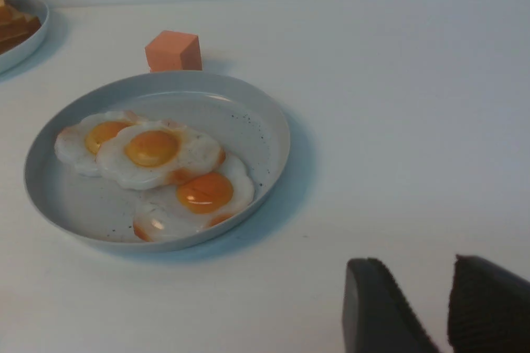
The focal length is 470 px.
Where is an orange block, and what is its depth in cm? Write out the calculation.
Position in the image: (173, 50)
Endpoints: (145, 51), (199, 49)
Apparent span = sqrt((199 - 145)**2 + (51 - 49)**2) = 54 px
Physical span ~ 4.7 cm
Distance = focal length * physical span / apparent span = 470 * 4.7 / 54 = 40.9 cm
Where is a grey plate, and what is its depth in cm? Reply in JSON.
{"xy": [211, 101], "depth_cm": 39.2}
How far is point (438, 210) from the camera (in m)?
0.294
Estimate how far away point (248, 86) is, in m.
0.377
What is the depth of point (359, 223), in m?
0.293
